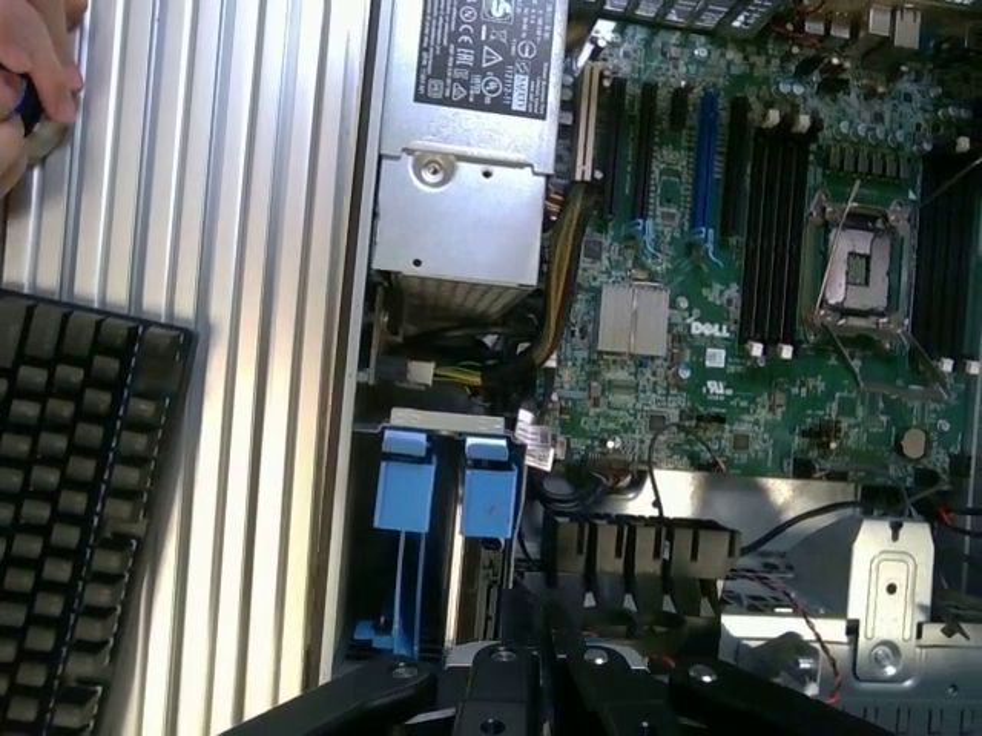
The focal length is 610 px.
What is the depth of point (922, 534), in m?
0.315
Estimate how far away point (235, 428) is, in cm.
37.6
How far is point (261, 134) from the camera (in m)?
0.377
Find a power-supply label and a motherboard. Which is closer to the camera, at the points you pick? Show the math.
Power-supply label: at (482, 54), depth: about 22.4 cm
Motherboard: at (718, 354), depth: about 38.6 cm
Compare the depths: 22.4 < 38.6
Closer to the camera: power-supply label
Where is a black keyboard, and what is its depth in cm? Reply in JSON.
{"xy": [77, 505], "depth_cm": 33.0}
